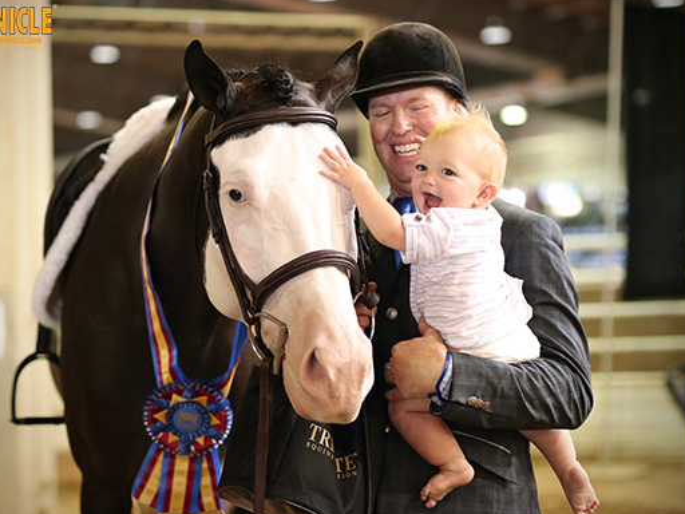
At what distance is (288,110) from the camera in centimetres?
114

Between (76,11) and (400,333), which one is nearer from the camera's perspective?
(400,333)

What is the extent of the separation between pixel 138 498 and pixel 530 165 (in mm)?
9697

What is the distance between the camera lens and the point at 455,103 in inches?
55.8

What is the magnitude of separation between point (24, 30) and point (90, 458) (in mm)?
2217

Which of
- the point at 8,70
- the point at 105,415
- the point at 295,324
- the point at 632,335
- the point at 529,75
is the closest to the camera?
the point at 295,324

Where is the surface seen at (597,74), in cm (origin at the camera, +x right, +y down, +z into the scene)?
(340, -244, 980)

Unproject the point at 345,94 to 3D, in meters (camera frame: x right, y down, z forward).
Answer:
(0.01, -0.29, 1.30)

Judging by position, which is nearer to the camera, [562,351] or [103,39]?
[562,351]

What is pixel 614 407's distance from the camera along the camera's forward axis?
5313 millimetres

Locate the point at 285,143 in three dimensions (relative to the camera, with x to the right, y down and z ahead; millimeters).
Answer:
(-86, -171, 1105)

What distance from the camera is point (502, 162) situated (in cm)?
118

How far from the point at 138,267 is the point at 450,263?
0.70 meters

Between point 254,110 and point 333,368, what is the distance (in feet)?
1.48

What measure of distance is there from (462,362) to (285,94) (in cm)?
50

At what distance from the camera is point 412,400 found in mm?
1160

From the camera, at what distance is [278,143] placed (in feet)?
3.62

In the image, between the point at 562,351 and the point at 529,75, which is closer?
the point at 562,351

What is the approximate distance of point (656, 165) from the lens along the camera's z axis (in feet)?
15.7

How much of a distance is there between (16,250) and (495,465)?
9.78 ft

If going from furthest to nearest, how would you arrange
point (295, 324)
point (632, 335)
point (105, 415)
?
point (632, 335)
point (105, 415)
point (295, 324)

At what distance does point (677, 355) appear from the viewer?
527 cm

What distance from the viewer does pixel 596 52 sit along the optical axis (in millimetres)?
9569
